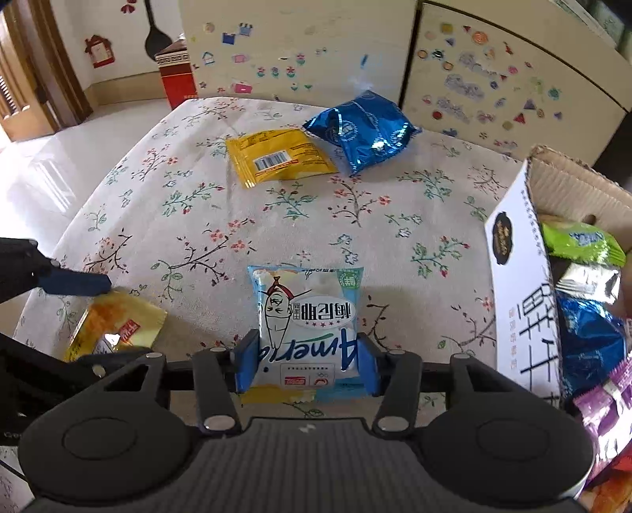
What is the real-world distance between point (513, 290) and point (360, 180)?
150mm

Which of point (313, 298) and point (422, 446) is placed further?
point (313, 298)

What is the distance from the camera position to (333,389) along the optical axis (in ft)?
0.419

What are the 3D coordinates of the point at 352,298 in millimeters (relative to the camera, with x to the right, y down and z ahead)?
(23, 14, 143)

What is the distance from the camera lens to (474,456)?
42mm

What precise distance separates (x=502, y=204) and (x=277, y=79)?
0.273 metres

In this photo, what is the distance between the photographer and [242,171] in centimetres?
22.5

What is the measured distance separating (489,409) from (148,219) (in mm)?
248

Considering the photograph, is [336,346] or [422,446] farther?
[336,346]

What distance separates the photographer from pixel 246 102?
0.313 m

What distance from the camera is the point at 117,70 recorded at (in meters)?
0.771

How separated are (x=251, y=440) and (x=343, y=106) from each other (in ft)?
0.840

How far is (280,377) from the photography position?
12.8cm

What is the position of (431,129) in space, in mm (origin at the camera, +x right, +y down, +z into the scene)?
(144, -162, 288)

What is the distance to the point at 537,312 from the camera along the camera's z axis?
120mm

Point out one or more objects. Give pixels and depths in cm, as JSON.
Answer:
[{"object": "light-blue snack packet", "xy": [306, 312], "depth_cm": 13.9}, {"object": "stickered cabinet", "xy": [316, 47], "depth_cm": 24.3}, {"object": "yellow flat packet", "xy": [277, 156], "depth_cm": 23.0}, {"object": "blue foil bag", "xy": [363, 126], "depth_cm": 22.6}, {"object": "open cardboard box", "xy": [518, 276], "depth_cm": 14.7}]

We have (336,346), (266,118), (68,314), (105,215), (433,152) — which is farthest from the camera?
(266,118)

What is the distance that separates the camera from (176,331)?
0.169m
